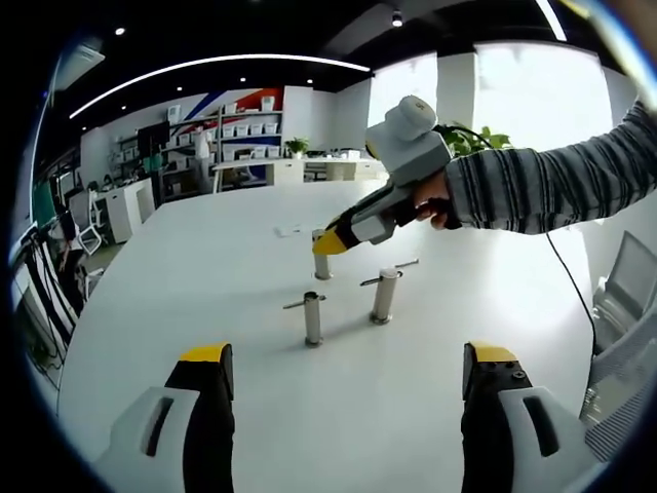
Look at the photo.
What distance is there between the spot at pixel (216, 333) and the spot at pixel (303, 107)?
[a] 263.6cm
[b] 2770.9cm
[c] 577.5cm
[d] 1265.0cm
[c] 577.5cm
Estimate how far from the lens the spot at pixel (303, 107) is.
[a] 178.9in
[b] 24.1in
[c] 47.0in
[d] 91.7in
[a] 178.9in
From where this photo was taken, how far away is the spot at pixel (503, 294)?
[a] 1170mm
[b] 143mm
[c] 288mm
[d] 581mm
[c] 288mm
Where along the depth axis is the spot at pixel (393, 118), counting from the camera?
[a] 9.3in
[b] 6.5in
[b] 6.5in
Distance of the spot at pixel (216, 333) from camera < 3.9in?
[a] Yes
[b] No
[b] No
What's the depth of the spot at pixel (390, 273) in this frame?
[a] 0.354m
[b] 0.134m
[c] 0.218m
[c] 0.218m
